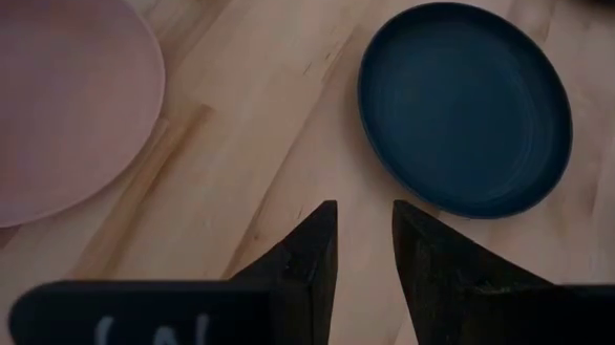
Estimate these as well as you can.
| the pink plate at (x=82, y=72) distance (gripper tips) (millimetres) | 273 |
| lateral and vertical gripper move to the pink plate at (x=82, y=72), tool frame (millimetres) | 210 to the left / 30 up |
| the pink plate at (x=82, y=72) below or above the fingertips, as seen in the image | above |
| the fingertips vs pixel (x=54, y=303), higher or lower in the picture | higher |
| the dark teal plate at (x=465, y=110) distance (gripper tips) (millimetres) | 236 |
